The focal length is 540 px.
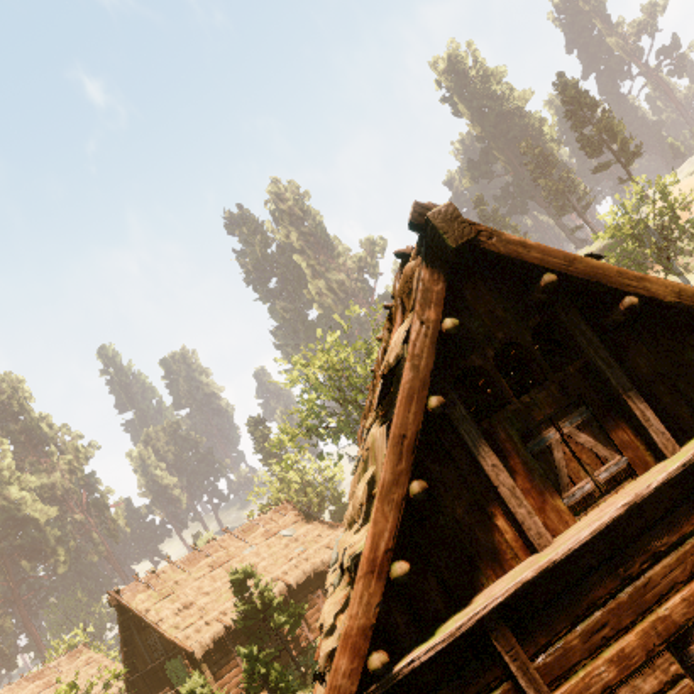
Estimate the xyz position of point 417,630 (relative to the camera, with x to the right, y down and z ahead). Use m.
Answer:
(0.81, 3.24, 5.83)

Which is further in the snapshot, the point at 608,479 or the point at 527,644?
the point at 608,479

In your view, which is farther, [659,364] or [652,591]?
[659,364]

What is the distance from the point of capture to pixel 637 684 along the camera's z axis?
5.35 m

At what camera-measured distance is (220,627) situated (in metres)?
25.5

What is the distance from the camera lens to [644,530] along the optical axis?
5924mm

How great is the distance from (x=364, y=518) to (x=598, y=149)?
196 ft

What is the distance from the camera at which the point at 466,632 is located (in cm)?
552

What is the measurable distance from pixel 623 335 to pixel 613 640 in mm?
3827

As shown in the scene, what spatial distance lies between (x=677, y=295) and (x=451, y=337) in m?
3.00

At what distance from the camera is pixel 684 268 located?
45.3m

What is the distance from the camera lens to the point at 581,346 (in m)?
6.97

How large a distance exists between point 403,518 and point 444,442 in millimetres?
1060

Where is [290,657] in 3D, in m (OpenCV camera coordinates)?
(-2.87, 16.11, 26.77)

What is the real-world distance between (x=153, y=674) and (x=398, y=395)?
28763 millimetres

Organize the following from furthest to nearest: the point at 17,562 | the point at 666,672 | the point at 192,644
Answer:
the point at 17,562 > the point at 192,644 > the point at 666,672

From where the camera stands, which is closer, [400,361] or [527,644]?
[527,644]

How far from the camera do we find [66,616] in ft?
252

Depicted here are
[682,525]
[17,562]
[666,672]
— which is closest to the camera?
[666,672]

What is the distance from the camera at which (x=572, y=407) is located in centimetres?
681

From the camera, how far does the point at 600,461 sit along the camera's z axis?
6569 mm

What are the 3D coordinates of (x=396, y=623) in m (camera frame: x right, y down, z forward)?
(0.58, 3.16, 5.85)

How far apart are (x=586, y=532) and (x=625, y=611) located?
0.99 metres
